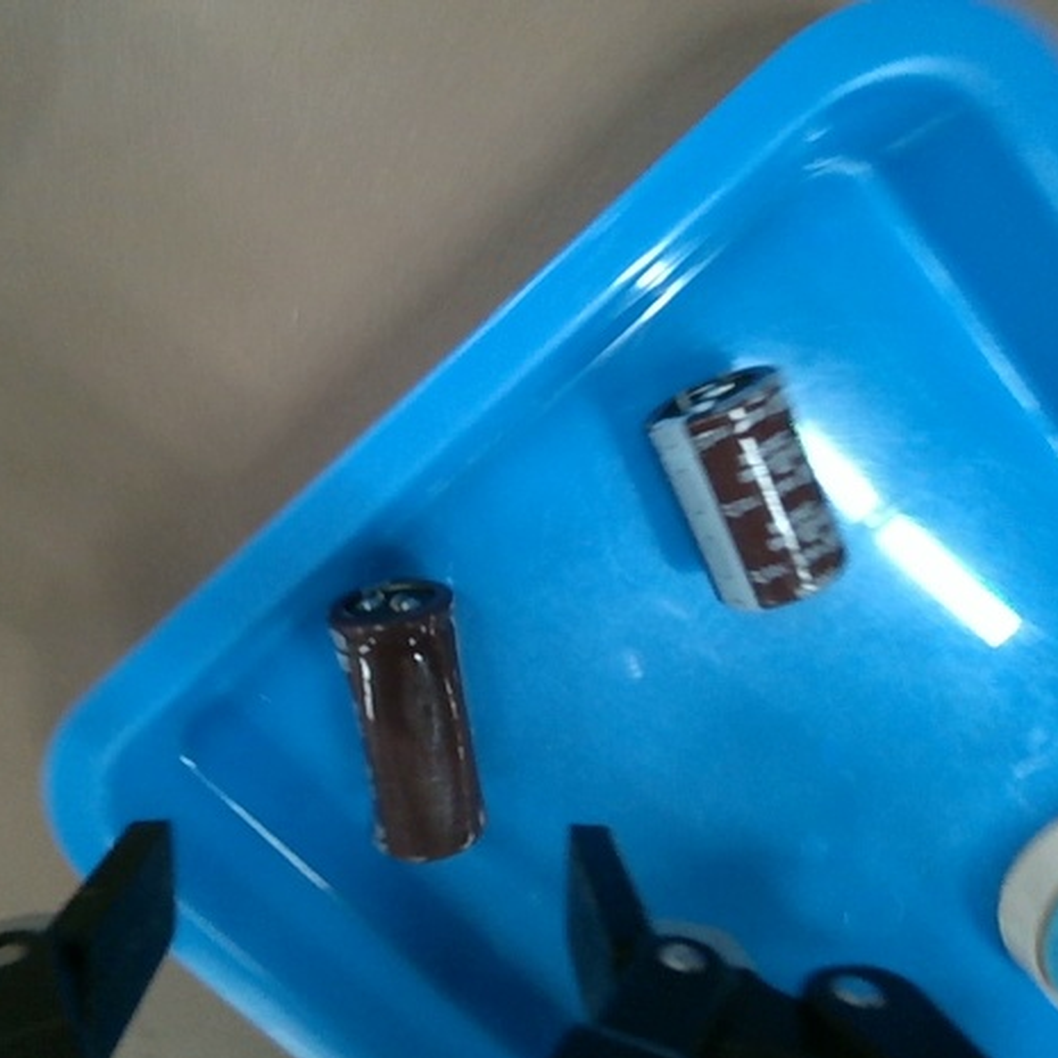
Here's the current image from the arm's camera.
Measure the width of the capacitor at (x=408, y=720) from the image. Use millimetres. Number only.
24
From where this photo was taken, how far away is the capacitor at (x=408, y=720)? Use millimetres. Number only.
199
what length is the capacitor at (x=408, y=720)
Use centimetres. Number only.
6.6
